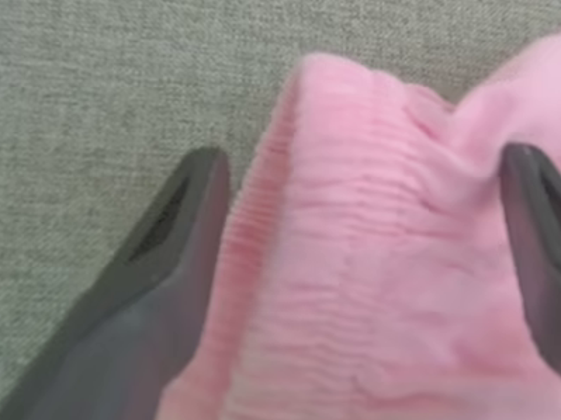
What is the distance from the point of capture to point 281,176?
0.13 meters

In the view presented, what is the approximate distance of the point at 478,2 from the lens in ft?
0.50

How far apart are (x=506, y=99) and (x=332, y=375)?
0.06m

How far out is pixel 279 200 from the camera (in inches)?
5.02

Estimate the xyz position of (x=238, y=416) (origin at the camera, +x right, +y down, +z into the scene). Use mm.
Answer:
(-7, 35, 125)

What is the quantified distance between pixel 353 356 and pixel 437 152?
1.56 inches

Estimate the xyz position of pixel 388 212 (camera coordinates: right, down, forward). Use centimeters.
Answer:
(1.9, 0.0, 12.3)

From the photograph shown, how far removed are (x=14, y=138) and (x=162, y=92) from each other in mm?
29

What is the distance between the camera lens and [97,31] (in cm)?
13.9

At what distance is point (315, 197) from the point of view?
4.76 inches

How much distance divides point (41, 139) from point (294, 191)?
5.1cm

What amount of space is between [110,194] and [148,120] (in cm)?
1.6

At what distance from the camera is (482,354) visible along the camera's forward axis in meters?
0.13

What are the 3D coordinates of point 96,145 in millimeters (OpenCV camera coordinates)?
(-36, -13, 136)

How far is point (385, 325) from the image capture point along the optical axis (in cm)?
12.6

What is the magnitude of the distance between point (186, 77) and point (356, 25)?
0.128 ft

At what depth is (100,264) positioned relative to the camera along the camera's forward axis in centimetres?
13.2

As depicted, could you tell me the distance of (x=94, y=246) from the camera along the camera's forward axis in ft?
0.43
